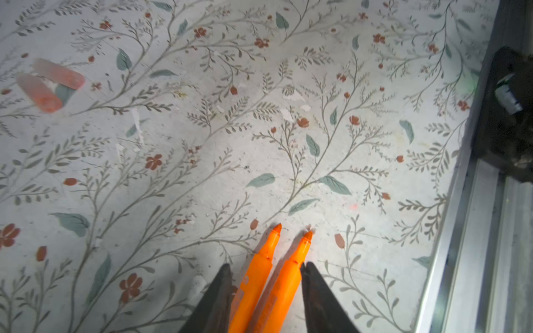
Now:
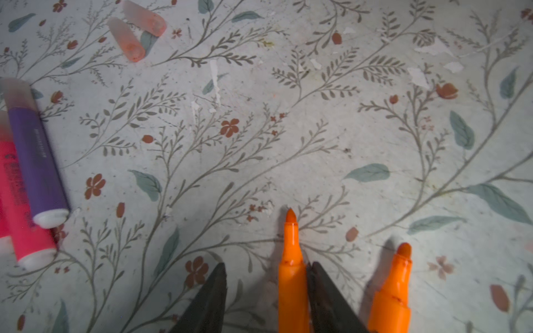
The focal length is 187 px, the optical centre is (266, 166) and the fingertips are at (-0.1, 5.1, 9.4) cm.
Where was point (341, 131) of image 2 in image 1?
[241, 154]
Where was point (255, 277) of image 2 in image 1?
[184, 275]
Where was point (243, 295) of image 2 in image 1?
[175, 293]
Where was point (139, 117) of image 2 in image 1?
[59, 162]
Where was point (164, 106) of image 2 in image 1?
[87, 151]
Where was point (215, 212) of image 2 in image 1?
[145, 233]
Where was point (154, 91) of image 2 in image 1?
[74, 138]
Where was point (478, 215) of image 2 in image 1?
[325, 195]
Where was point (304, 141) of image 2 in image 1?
[216, 164]
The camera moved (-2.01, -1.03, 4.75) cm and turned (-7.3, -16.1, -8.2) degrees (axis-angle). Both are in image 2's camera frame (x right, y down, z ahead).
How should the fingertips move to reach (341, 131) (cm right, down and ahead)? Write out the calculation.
Same point in image 1: (241, 154)
Lens distortion: small
Without the rotation = (241, 154) rotated by (7.3, 16.1, 8.2) degrees = (298, 130)
Disparity in x = 298 - 341 = -43 px
Pixels from centre = 298 - 266 = 32 px
Depth = (focal length × move right - pixels from centre × move ahead) / disparity = (187 × (-2.01) - 32 × 4.75) / (-43) = (-375.87 - 152) / (-43) = -527.87 / (-43) = 12.3 cm
Right of the camera = (x - centre x) × depth / focal length = (341 - 266) × 12.3 / 187 = 4.9 cm
Down from the camera = (y - centre y) × depth / focal length = (131 - 166) × 12.3 / 187 = -2.3 cm
From the fingertips = (right, down, depth) - fingertips = (4.9, -2.3, 12.3) - (-0.1, 5.1, 9.4) = (5.0, -7.4, 2.9) cm
Between the fingers? no
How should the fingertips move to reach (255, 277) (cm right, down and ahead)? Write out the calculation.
Same point in image 1: (184, 275)
Lens distortion: small
Without the rotation = (184, 275) rotated by (7.3, 16.1, 8.2) degrees = (233, 230)
Disparity in y = 230 - 277 = -47 px
Pixels from centre = 230 - 166 = 64 px
Depth = (focal length × move down - pixels from centre × move ahead) / disparity = (187 × (-1.03) - 64 × 4.75) / (-47) = (-192.61 - 304) / (-47) = -496.61 / (-47) = 10.6 cm
Right of the camera ≈ -0.7 cm
Down from the camera ≈ 5.9 cm
From the fingertips = (right, down, depth) - fingertips = (-0.7, 5.9, 10.6) - (-0.1, 5.1, 9.4) = (-0.6, 0.8, 1.2) cm
Between the fingers? maybe
